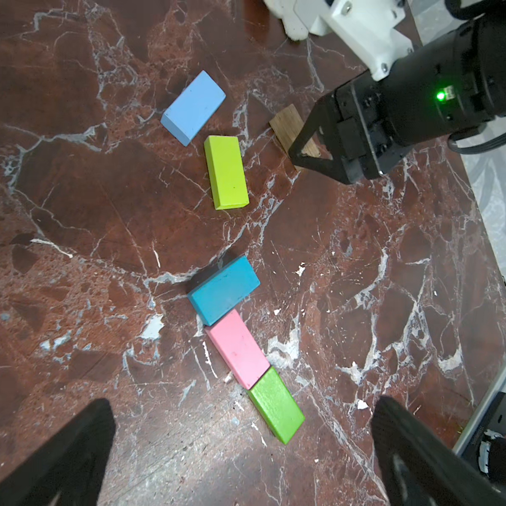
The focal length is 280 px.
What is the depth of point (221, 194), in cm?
25.3
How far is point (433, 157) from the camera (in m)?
0.450
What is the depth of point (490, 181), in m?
0.542
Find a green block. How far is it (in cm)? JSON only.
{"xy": [274, 401], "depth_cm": 25.2}
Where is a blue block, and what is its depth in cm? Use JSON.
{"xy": [198, 102], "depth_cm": 25.3}
